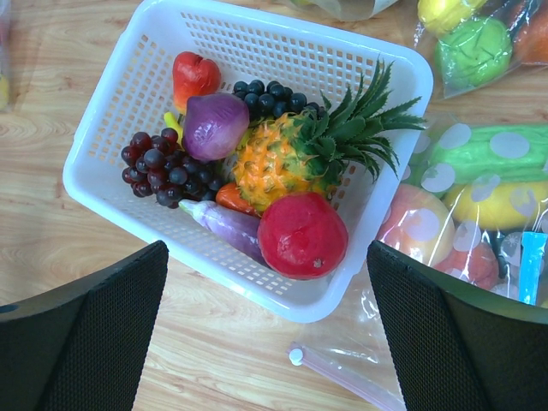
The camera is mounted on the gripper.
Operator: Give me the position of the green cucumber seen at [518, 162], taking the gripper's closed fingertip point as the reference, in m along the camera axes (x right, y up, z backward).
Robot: (0.190, 0.052, -0.101)
